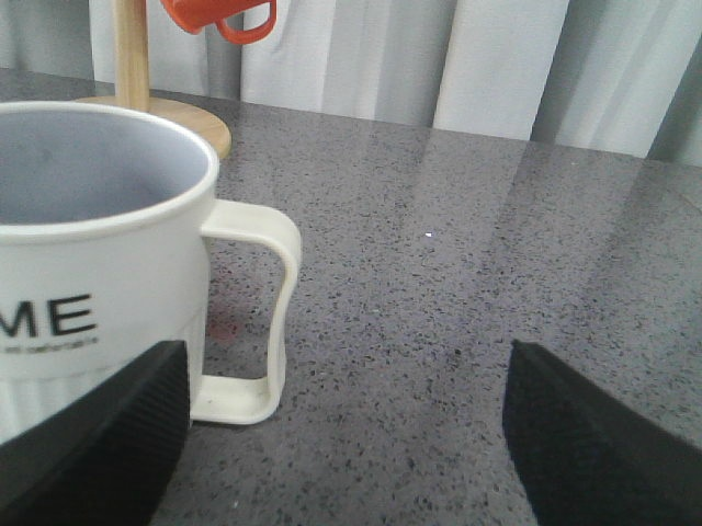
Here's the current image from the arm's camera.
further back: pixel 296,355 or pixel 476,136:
pixel 476,136
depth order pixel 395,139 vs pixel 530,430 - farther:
pixel 395,139
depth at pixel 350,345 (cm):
24.1
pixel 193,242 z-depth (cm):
14.3
